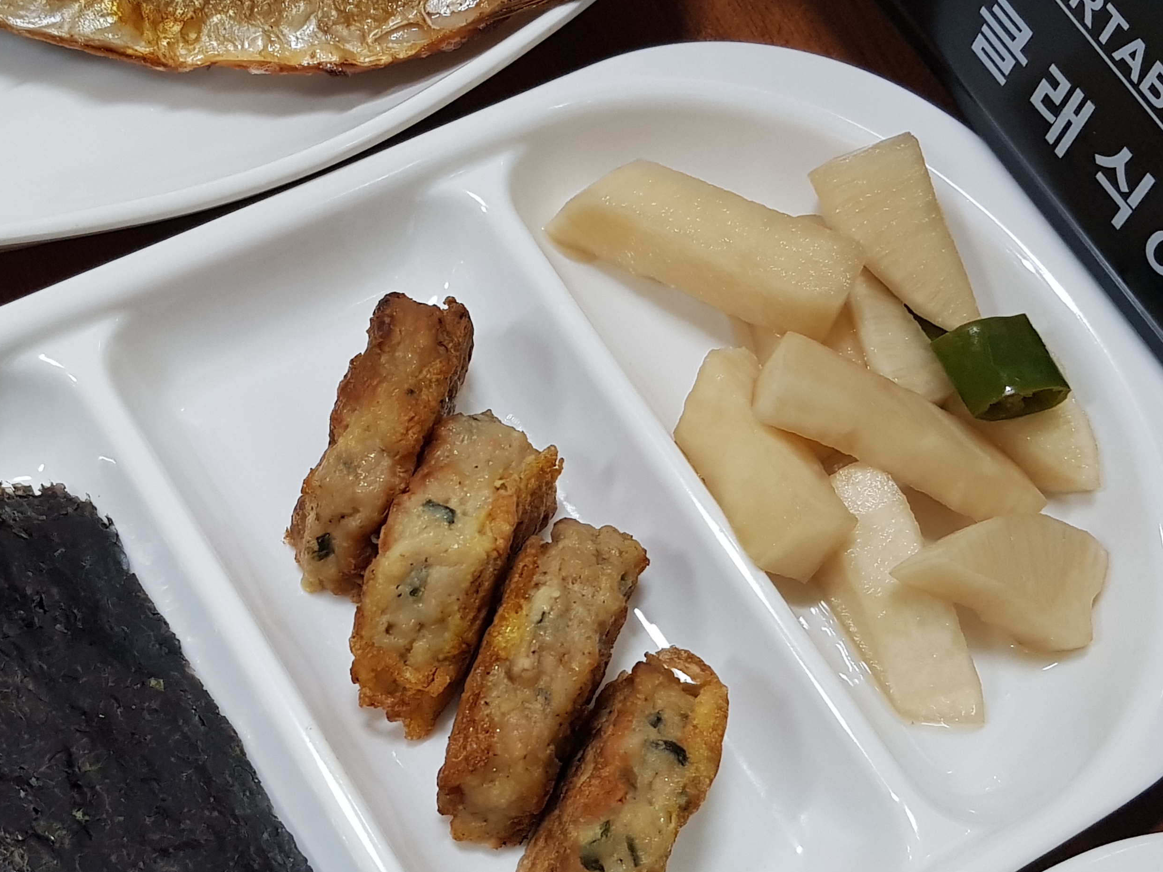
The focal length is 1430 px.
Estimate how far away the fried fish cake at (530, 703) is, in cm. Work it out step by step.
Opposite edges: (596, 526), (470, 841)
Actual size ≈ 6.1 cm
Size in pixels = sqrt((596 - 470)^2 + (841 - 526)^2) = 339 px
Distance from the camera = focal length * actual size / size in pixels = 1430 * 6.1 / 339 = 25.7 cm
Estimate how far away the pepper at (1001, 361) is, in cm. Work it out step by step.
Opposite edges: (973, 321), (1027, 414)
Actual size ≈ 2.1 cm
Size in pixels = sqrt((1027 - 973)^2 + (414 - 321)^2) = 108 px
Distance from the camera = focal length * actual size / size in pixels = 1430 * 2.1 / 108 = 27.8 cm
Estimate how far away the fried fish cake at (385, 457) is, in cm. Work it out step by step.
Opposite edges: (448, 298), (309, 591)
Actual size ≈ 6.2 cm
Size in pixels = sqrt((448 - 309)^2 + (591 - 298)^2) = 324 px
Distance from the camera = focal length * actual size / size in pixels = 1430 * 6.2 / 324 = 27.4 cm
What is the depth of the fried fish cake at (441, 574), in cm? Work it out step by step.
Opposite edges: (515, 428), (362, 706)
Actual size ≈ 5.9 cm
Size in pixels = sqrt((515 - 362)^2 + (706 - 428)^2) = 317 px
Distance from the camera = focal length * actual size / size in pixels = 1430 * 5.9 / 317 = 26.6 cm
